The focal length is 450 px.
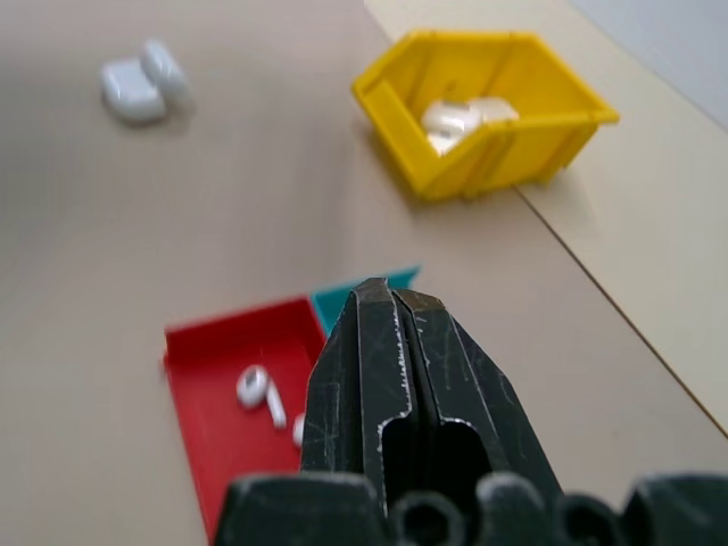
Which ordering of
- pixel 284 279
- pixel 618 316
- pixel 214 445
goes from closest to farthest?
pixel 214 445 < pixel 284 279 < pixel 618 316

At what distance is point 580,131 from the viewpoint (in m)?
0.349

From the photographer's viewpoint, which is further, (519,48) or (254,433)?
(519,48)

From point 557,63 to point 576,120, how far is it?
0.237 feet

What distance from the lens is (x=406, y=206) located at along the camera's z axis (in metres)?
0.341

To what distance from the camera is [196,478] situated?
0.197 meters

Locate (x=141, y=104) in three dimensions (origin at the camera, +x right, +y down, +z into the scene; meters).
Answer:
(-0.151, -0.116, 0.309)

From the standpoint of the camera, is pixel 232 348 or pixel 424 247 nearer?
pixel 232 348

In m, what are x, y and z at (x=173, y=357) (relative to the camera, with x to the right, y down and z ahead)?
(-0.091, 0.042, 0.218)

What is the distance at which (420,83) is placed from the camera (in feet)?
1.220

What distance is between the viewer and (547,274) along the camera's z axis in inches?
13.40

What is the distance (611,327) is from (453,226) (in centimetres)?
13.6

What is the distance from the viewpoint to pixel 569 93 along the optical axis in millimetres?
368

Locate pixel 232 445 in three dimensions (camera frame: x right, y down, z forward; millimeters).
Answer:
(-59, 82, 209)

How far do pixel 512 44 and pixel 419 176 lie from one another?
175 millimetres

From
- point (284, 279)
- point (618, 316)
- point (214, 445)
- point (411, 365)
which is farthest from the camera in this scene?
point (618, 316)

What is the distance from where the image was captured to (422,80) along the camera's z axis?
0.370m

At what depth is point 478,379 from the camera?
0.064 metres

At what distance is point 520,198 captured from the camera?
38.8 centimetres

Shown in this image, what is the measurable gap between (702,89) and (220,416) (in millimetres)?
668

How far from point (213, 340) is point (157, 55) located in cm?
23.3

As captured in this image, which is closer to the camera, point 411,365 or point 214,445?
point 411,365

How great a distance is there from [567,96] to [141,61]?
0.337 metres
